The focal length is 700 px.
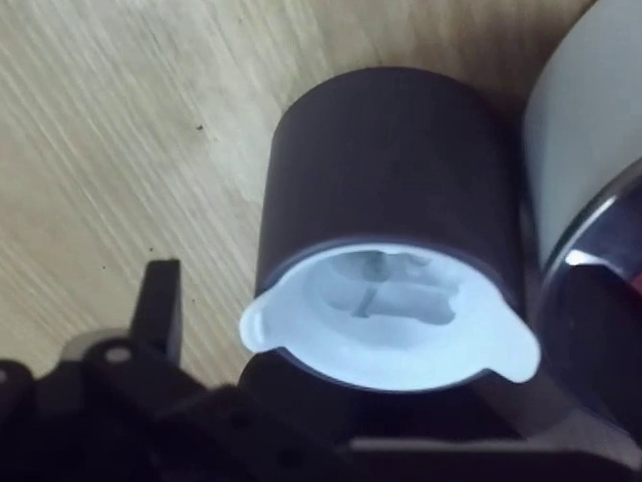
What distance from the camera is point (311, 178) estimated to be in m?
0.228

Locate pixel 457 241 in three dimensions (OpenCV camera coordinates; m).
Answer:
(0.038, 0.000, 0.205)

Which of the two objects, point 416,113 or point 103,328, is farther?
point 103,328

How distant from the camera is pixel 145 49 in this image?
25.4 centimetres

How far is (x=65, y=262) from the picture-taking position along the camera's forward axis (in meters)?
0.354

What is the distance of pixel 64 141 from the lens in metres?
0.292

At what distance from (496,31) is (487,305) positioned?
91 mm

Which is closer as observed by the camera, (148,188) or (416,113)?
(416,113)

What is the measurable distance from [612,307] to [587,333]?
0.012 meters

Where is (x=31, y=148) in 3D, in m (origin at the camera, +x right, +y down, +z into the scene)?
(-0.127, -0.040, 0.297)

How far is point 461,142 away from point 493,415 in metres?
0.197

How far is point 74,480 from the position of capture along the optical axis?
11.4 cm

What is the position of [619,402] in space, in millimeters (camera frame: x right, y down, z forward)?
(58, 31, 147)

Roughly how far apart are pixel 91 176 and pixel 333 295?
12.7cm

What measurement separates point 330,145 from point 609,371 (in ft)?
0.375

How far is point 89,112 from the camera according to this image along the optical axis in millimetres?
278

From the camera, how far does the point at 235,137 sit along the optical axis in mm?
282

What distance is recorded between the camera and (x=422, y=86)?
0.798 feet

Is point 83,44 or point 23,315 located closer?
point 83,44

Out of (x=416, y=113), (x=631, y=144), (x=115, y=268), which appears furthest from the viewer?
(x=115, y=268)

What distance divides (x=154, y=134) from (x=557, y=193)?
158 mm

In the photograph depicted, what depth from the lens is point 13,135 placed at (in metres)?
0.292

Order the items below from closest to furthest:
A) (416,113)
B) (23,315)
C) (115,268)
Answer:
(416,113)
(115,268)
(23,315)
